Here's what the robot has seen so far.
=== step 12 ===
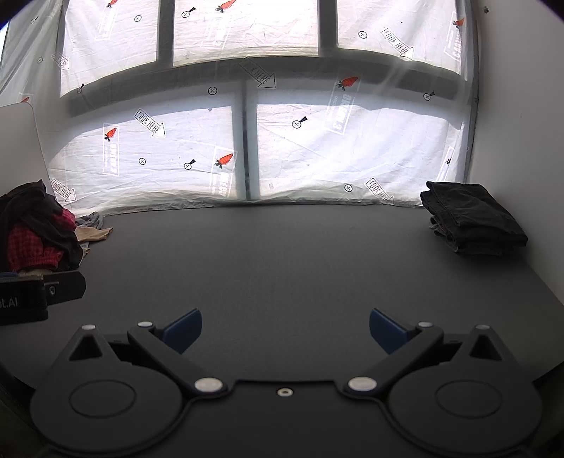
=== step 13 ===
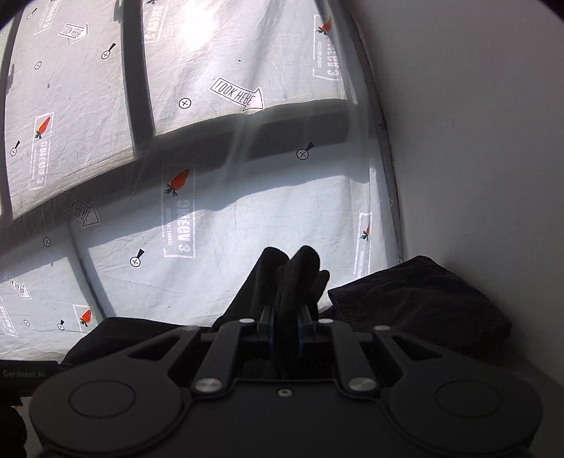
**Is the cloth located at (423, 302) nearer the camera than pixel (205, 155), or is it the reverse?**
The cloth located at (423, 302).

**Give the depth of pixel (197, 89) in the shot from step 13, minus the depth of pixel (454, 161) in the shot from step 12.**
-32.1 cm.

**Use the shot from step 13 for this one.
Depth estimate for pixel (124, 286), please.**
57.5 cm.

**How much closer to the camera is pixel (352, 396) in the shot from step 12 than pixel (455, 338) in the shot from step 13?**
28.0 cm.

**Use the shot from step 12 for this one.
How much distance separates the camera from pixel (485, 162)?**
74.0 cm.

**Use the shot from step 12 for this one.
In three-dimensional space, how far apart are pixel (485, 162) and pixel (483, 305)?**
60.6 cm.

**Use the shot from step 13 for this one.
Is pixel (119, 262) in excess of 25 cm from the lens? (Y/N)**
Y.

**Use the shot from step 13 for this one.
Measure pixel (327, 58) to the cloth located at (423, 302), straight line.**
61.7 cm.

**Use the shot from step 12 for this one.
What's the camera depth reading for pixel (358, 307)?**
48.6 cm.

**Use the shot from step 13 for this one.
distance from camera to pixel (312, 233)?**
65.8 cm.

